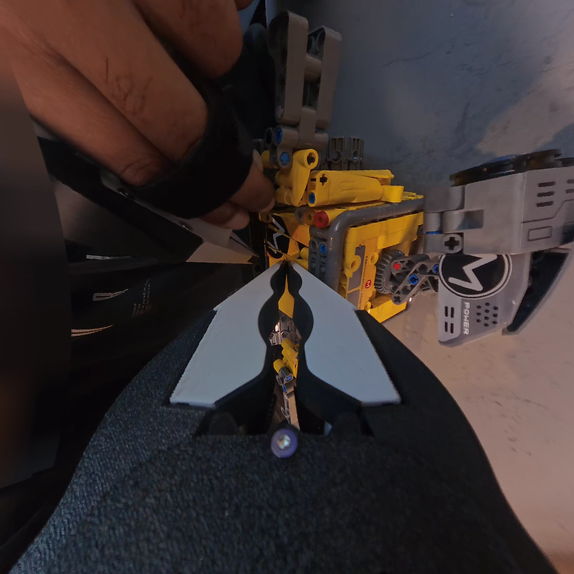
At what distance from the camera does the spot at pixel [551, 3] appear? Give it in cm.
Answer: ~11 cm
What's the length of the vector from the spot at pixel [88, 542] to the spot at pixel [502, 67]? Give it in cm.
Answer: ~22 cm
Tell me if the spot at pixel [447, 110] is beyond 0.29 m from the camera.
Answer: No
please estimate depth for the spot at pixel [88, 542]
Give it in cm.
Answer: ~4 cm
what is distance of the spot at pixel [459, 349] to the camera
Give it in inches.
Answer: ~7 in
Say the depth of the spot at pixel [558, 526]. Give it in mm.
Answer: ~160 mm
